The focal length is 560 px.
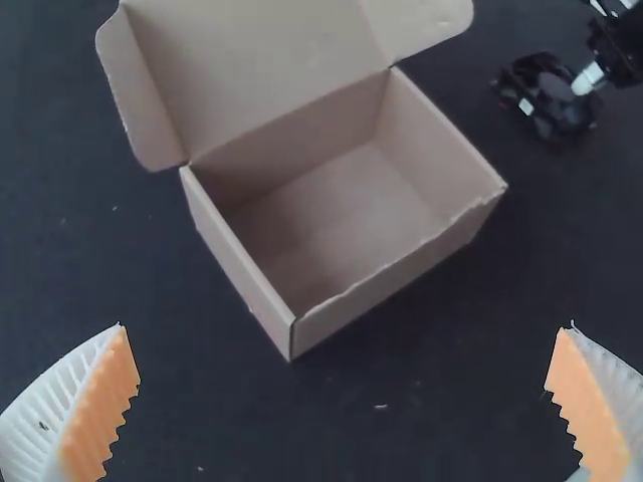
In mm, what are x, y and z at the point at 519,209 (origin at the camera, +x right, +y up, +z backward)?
(149, 36, -458)

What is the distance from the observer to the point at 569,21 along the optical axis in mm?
601

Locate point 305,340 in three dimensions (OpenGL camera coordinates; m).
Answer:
(-0.026, -0.058, -0.353)

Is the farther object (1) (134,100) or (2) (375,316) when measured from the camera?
(2) (375,316)

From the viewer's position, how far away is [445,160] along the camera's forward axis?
394mm

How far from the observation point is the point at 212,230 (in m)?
0.353

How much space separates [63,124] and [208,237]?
0.707ft

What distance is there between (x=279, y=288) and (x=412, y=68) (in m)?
0.264

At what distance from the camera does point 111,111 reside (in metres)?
0.459

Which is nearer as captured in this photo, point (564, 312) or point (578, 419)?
point (578, 419)

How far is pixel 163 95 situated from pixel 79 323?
0.182 m

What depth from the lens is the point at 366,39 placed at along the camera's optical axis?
0.376 metres

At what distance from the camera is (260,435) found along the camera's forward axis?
353mm

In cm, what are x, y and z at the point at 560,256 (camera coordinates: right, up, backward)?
(18.2, -0.5, -44.2)

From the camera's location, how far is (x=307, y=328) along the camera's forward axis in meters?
0.328

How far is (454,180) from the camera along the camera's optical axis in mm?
396

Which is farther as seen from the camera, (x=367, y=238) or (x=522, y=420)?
(x=367, y=238)

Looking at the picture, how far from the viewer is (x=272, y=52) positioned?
34.7 centimetres

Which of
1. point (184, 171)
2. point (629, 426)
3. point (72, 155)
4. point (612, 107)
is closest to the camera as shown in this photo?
point (629, 426)

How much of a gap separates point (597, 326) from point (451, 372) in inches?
5.45

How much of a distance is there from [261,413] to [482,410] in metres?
0.157

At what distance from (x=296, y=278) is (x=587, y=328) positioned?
23.9 centimetres

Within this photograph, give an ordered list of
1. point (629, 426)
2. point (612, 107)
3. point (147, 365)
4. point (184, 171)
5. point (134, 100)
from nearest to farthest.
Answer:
point (629, 426), point (134, 100), point (184, 171), point (147, 365), point (612, 107)
